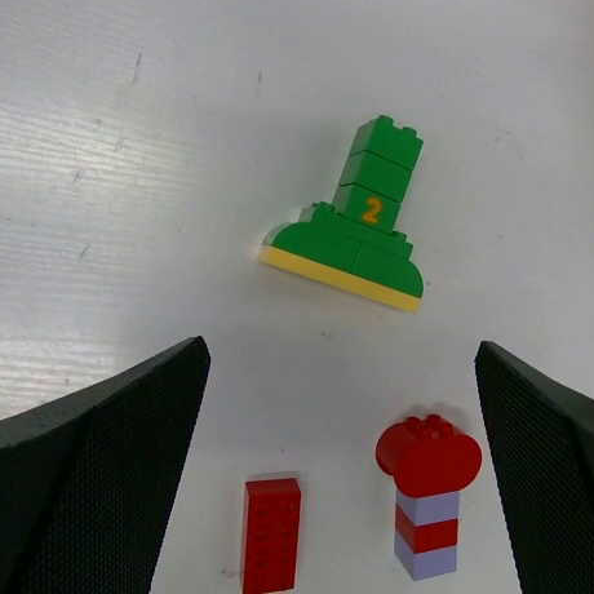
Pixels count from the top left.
Is the flat red brick rightward of where the gripper currently is? Write 1 for yes and 0 for no.
0
